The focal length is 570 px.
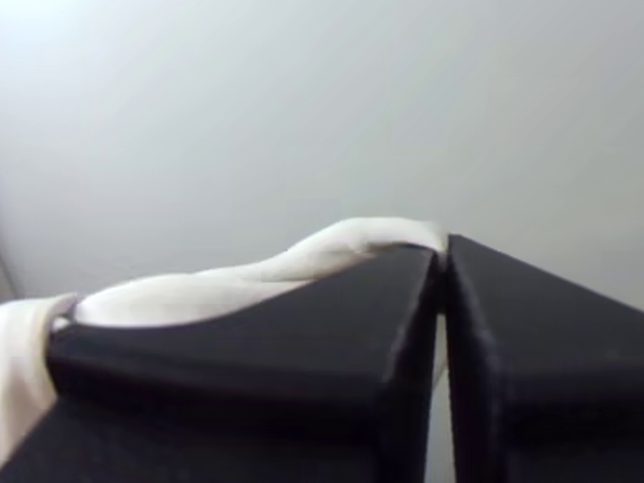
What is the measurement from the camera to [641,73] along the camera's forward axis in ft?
1.58

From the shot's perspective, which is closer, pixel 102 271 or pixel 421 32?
pixel 421 32

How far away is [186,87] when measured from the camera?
0.74 metres

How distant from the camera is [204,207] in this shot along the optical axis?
2.616ft

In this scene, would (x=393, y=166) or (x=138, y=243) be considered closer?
(x=393, y=166)

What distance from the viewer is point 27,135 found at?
3.145 ft

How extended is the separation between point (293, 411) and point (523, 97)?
57.1 centimetres

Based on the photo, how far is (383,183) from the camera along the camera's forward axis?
65.6cm

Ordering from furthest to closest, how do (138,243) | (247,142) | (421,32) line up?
(138,243) > (247,142) > (421,32)

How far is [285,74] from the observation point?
2.174 feet

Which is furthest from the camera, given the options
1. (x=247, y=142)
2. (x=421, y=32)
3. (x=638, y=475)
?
(x=247, y=142)

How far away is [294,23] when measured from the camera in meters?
0.63

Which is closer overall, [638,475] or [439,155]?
[638,475]

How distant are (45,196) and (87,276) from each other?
16.7 cm

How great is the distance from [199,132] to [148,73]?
12.0 centimetres

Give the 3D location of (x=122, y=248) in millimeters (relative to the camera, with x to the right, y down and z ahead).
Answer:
(-338, 27, 919)

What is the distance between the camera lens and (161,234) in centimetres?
85.9

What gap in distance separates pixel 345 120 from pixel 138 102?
1.111ft

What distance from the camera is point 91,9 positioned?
0.78 m

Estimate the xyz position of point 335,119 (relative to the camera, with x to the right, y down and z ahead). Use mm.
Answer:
(16, -143, 653)

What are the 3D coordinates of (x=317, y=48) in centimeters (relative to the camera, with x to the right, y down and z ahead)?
(-0.8, -22.2, 63.0)

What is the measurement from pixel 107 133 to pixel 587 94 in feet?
2.29

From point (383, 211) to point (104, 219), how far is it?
51.0 cm
